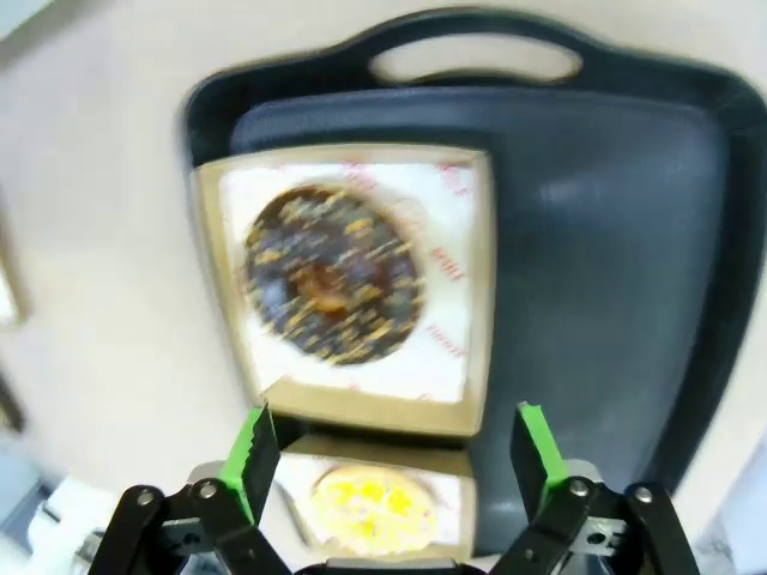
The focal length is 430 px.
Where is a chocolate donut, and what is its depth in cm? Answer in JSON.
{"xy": [331, 272], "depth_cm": 19.4}
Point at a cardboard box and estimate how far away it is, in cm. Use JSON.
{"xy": [344, 404], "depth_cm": 23.9}
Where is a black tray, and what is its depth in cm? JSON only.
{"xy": [629, 164], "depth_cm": 17.3}
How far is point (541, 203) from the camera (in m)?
0.191
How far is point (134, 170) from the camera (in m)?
0.233
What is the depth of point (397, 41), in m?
0.150
